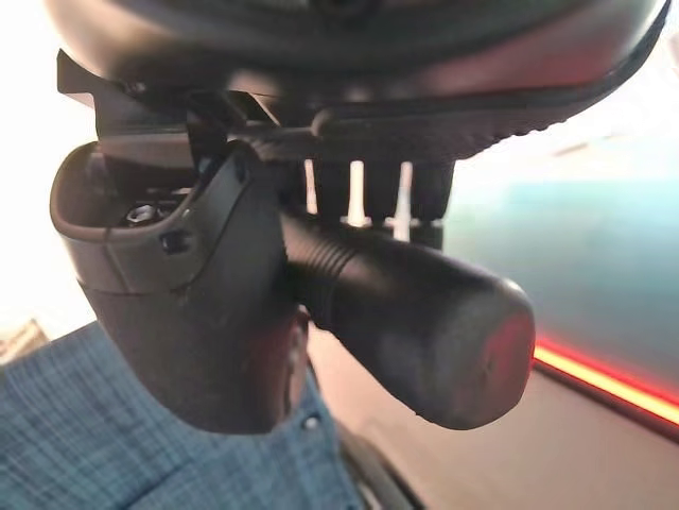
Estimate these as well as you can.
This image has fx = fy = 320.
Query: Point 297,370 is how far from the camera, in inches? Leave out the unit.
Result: 3.4
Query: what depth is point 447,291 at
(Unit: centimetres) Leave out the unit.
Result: 6.3
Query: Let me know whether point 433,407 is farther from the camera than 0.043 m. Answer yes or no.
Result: Yes
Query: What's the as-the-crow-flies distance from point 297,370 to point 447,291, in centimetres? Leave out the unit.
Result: 4.6
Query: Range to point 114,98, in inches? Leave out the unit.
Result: 2.2
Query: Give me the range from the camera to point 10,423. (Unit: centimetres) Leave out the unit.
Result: 11.8
